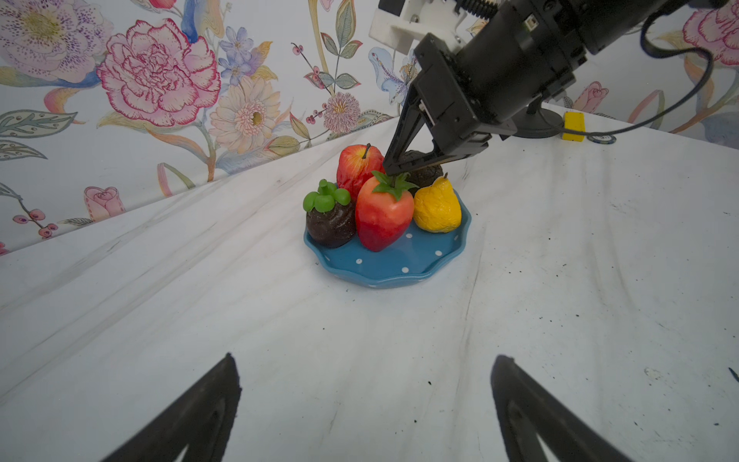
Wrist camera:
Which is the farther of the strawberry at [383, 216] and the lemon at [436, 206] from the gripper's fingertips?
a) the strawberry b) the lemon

b)

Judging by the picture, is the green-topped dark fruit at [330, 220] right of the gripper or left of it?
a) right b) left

b)

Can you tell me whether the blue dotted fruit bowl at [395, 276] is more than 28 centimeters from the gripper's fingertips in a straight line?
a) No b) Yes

a)

